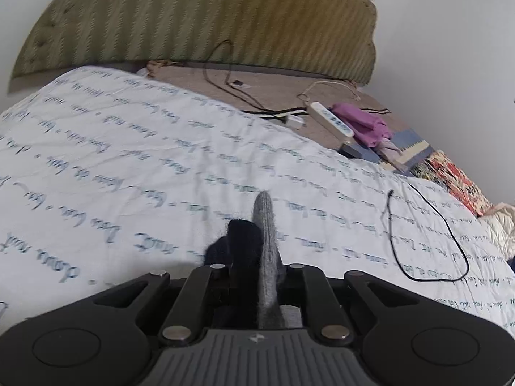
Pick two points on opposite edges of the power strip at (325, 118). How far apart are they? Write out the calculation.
True span ~ 17.9 cm
Endpoints: (309, 104), (352, 141)
Span in pixels = sqrt((352 - 309)**2 + (141 - 104)**2) = 57 px
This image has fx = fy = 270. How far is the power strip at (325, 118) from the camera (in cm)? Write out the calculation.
Depth = focal length * true span / span in pixels = 270 * 17.9 / 57 = 84.8 cm
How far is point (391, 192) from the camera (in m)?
0.561
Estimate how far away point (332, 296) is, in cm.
7.9
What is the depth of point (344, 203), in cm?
46.0
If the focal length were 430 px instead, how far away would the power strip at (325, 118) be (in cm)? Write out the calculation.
Depth = focal length * true span / span in pixels = 430 * 17.9 / 57 = 135.0 cm
